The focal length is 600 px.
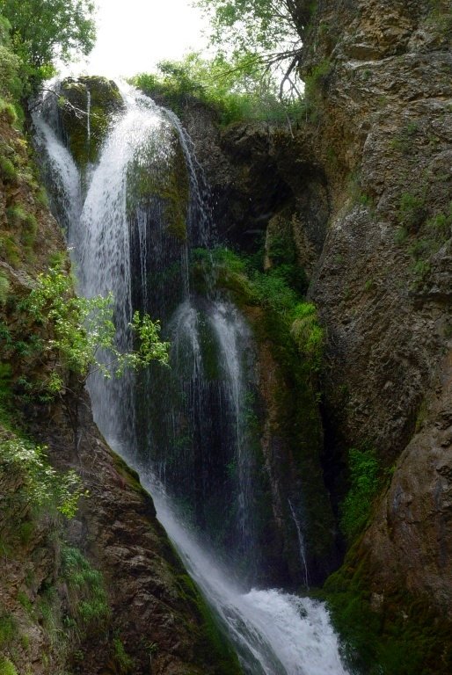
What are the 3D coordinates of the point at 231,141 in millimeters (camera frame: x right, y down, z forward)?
(166, -5687, 17375)

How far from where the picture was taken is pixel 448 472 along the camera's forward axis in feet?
29.0

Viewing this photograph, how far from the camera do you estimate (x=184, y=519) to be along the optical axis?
11.4m

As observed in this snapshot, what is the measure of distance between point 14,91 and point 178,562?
1085 centimetres

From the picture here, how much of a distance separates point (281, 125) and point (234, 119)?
6.21ft

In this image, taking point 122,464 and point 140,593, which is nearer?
point 140,593

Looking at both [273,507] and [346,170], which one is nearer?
[273,507]

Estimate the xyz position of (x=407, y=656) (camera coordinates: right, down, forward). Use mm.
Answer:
(2589, 4558, 8523)

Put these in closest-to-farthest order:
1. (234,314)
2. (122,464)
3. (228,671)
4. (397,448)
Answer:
(228,671), (122,464), (397,448), (234,314)

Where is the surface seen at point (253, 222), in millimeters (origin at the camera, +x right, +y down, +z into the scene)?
(823, -3411, 17766)

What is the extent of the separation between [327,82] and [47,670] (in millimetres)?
14296

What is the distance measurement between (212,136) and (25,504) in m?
13.9

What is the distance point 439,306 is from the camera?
10547 millimetres

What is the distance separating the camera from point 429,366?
34.2 feet

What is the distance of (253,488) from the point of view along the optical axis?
1182 centimetres

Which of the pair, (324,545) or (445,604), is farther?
(324,545)

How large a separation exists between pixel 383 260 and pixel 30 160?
7.54m

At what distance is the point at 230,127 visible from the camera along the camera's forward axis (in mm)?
17516

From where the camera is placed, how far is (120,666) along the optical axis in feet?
21.6

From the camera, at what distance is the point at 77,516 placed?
751 centimetres

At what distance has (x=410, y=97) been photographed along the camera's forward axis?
13.5 metres

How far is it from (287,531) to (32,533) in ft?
20.3

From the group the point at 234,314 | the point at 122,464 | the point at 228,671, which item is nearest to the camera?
the point at 228,671
